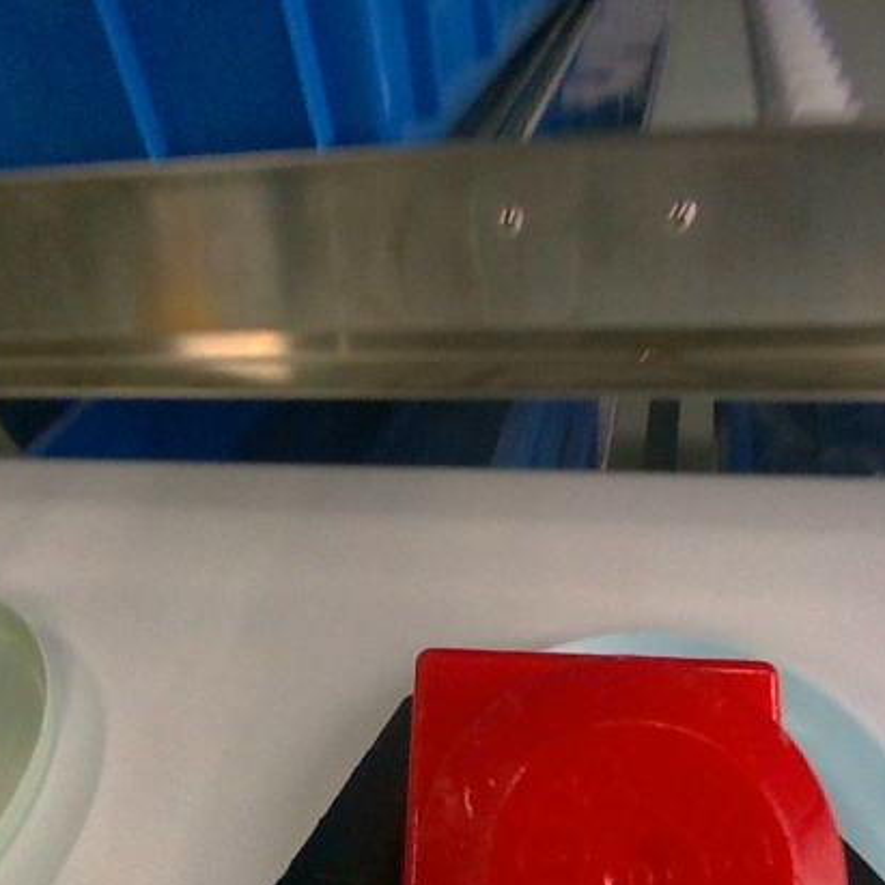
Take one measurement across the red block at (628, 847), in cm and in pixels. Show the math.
Physical span ≈ 3.2 cm
Edge pixels: (408, 841), (843, 853)
Apparent span = √((843 - 408)² + (853 - 841)²) = 435 px
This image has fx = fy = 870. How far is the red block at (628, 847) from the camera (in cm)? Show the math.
Depth = focal length · physical span / apparent span = 870 · 3.2 / 435 = 6.4 cm
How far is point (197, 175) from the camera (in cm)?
30.4
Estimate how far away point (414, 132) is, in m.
0.308
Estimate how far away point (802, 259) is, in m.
0.285
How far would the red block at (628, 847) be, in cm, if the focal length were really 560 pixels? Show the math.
Depth = focal length · physical span / apparent span = 560 · 3.2 / 435 = 4.1 cm
